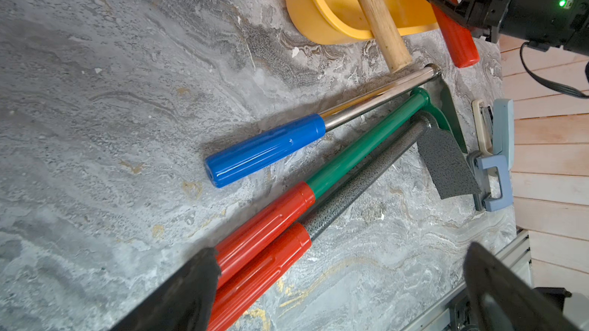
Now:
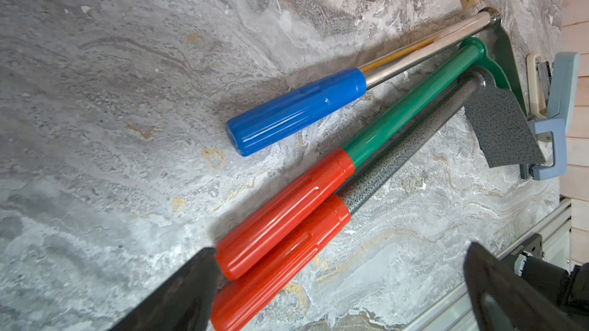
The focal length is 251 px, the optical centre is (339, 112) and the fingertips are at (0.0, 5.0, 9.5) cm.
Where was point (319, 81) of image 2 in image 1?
[285, 125]
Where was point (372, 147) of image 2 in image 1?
[331, 180]
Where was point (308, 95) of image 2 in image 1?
[275, 136]
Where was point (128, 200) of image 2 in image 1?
[114, 226]
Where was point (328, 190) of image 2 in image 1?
[290, 218]
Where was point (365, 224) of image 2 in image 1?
[328, 252]
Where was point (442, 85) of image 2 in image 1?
[392, 127]
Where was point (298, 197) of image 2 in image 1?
[264, 224]
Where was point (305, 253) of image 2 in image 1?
[269, 274]
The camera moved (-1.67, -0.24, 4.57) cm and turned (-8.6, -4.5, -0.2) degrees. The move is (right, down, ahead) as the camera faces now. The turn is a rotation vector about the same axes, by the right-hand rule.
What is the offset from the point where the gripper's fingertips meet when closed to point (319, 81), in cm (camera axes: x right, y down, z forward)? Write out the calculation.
Same point in image 1: (285, 125)
Lens distortion: small
With the camera's turn undone = (285, 125) rotated by (8.6, 4.5, 0.2) degrees = (305, 87)
Parallax in x = 305 - 319 = -14 px
Pixels from centre = 305 - 339 = -34 px
Depth = (focal length * move right - pixels from centre * move ahead) / parallax = (251 * (-1.67) - (-34) * 4.57) / (-14) = (-419.17 - (-155.38)) / (-14) = -263.79 / (-14) = 18.8 cm
Right of the camera = (x - centre x) * depth / focal length = (319 - 339) * 18.8 / 251 = -1.5 cm
Down from the camera = (y - centre y) * depth / focal length = (81 - 112) * 18.8 / 251 = -2.3 cm
Offset = (right, down, depth) - fingertips = (-1.5, -2.3, 18.8) - (0.0, 5.0, 9.5) = (-1.5, -7.3, 9.3) cm
Between the fingers? no
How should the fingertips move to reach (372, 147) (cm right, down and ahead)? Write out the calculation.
Same point in image 1: (331, 180)
Lens distortion: small
With the camera's turn undone = (331, 180) rotated by (8.6, 4.5, 0.2) degrees = (351, 141)
Parallax in x = 351 - 372 = -21 px
Pixels from centre = 351 - 339 = 12 px
Depth = (focal length * move right - pixels from centre * move ahead) / parallax = (251 * (-1.67) - 12 * 4.57) / (-21) = (-419.17 - 54.84) / (-21) = -474.01 / (-21) = 22.6 cm
Right of the camera: about 3.0 cm
Down from the camera: about 3.0 cm
Offset = (right, down, depth) - fingertips = (3.0, 3.0, 22.6) - (0.0, 5.0, 9.5) = (3.0, -2.0, 13.1) cm
Between the fingers? no
